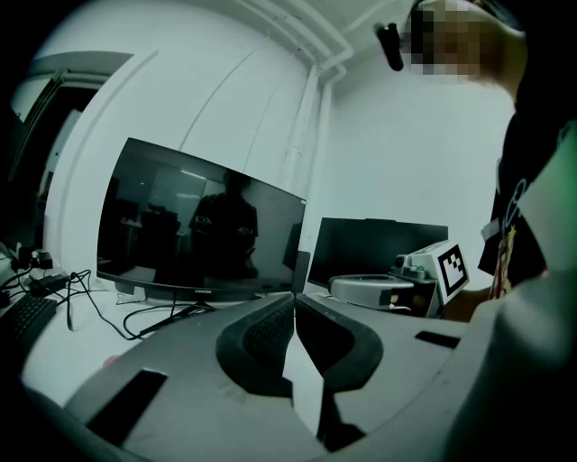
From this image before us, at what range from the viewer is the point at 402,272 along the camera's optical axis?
0.165 meters

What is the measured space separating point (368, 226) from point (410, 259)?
0.383 m

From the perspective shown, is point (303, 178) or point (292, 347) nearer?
point (292, 347)

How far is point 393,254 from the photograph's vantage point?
0.436 m

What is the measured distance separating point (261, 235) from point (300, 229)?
16.1 cm

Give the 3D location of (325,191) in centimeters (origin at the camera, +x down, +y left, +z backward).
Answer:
(-28.1, -24.2, -95.1)

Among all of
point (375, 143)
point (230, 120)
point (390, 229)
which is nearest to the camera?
point (390, 229)

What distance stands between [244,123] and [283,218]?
1.898 ft

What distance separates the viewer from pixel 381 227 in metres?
0.487

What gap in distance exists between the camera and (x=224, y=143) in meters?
0.542

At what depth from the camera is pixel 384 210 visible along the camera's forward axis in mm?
684

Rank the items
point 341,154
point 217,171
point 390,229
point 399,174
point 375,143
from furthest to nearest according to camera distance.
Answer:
point 341,154, point 375,143, point 399,174, point 390,229, point 217,171

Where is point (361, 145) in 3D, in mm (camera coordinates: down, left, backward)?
(-628, -513, -851)

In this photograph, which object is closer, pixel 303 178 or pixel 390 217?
pixel 390 217

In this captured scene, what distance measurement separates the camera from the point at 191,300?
371mm

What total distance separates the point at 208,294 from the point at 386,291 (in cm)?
51.1

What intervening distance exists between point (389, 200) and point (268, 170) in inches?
27.57

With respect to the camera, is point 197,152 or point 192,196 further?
point 197,152

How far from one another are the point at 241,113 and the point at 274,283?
2.773 feet

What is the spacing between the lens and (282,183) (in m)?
0.679

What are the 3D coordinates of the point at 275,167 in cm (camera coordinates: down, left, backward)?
(-35.6, 9.0, -72.4)

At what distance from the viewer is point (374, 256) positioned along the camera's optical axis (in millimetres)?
477

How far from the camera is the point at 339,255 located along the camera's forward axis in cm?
56.5
